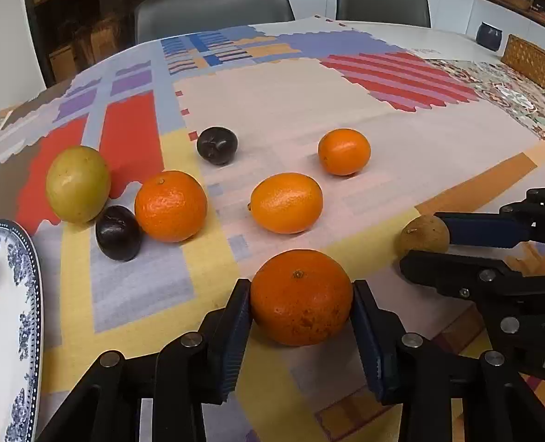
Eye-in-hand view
[INFO] the spot at pixel (x=453, y=27) depth (from camera): 1.192 m
[INFO] range the spot at pixel (x=346, y=233) to the spot at pixel (x=191, y=130): 0.155 m
[INFO] Distance (the spot at pixel (x=405, y=120), the spot at pixel (x=356, y=134)): 0.102 m
